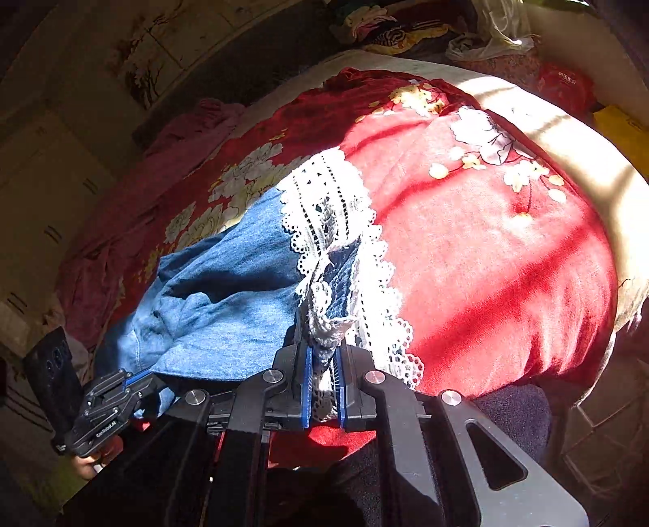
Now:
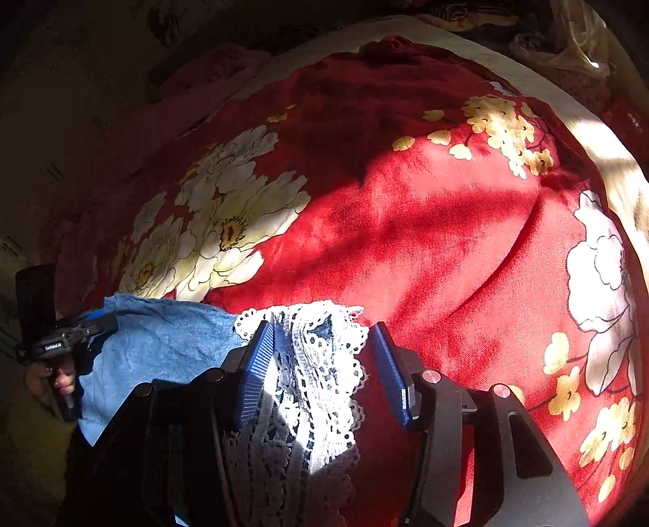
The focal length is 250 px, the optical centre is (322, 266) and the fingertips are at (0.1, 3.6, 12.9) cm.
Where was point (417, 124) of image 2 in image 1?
[366, 109]
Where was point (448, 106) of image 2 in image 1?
[382, 97]
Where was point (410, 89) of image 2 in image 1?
[362, 97]
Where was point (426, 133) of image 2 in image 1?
[371, 111]
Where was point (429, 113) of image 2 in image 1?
[372, 104]
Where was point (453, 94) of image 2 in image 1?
[385, 92]
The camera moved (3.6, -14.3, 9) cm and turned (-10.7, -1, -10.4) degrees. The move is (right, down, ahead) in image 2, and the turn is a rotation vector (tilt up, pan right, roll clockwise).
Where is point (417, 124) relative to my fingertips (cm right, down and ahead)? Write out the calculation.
In image 1: (366, 109)
Lens distortion: too large to triangulate
Depth ≈ 15.6 cm
Right of the camera ≈ 7.2 cm
Down from the camera ≈ -10.7 cm
From the fingertips = (right, down, depth) - fingertips = (7.2, -10.7, 15.6) - (0.1, 3.6, 12.9) = (7.1, -14.3, 2.7) cm
Between the fingers? no
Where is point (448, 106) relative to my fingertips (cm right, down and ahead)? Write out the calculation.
In image 1: (382, 97)
Lens distortion: too large to triangulate
Depth ≈ 15.2 cm
Right of the camera ≈ 10.2 cm
Down from the camera ≈ -13.0 cm
From the fingertips = (right, down, depth) - fingertips = (10.2, -13.0, 15.2) - (0.1, 3.6, 12.9) = (10.1, -16.6, 2.3) cm
Between the fingers? no
